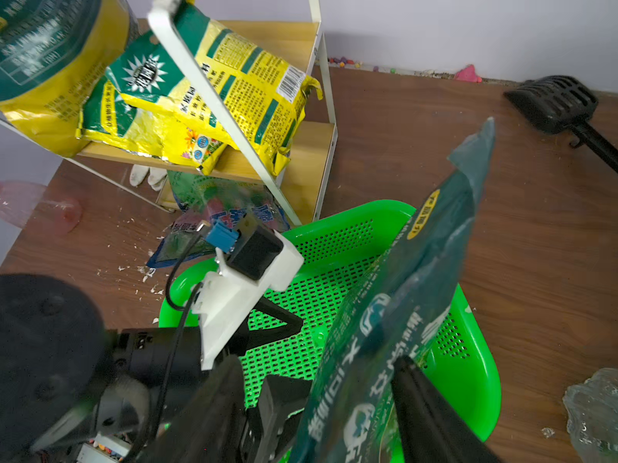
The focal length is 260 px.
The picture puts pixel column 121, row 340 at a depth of 17.4cm.
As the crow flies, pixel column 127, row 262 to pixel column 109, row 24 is 37.0cm.
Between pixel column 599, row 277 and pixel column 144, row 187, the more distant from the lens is pixel column 144, row 187.
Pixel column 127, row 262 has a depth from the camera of 49.7cm.
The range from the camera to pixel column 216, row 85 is 22.5cm.
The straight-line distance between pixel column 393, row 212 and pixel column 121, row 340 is 29.5cm.
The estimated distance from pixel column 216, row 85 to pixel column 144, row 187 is 40.7cm.
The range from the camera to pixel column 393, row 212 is 33.3cm.
